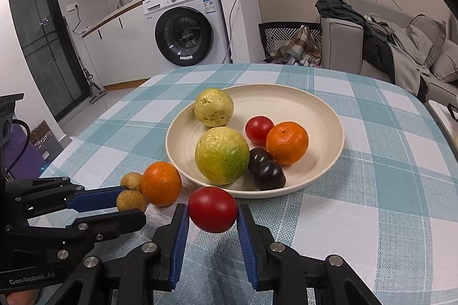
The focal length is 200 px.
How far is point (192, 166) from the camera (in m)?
0.20
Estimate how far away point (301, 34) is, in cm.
120.3
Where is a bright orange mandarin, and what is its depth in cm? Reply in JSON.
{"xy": [287, 140], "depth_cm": 15.9}
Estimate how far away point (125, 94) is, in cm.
181.4
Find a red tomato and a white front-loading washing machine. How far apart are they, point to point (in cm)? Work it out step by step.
Red tomato: pixel (212, 207), depth ≈ 11.0 cm
White front-loading washing machine: pixel (185, 16), depth ≈ 104.0 cm
Difference in the image plane ≈ 102.9 cm
Depth difference = 104.0 − 11.0 = 93.0 cm
Distance = √(difference in the image plane² + depth difference²) = √(102.9² + 93.0²) = 138.7 cm
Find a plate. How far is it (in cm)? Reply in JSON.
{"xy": [280, 102], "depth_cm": 25.5}
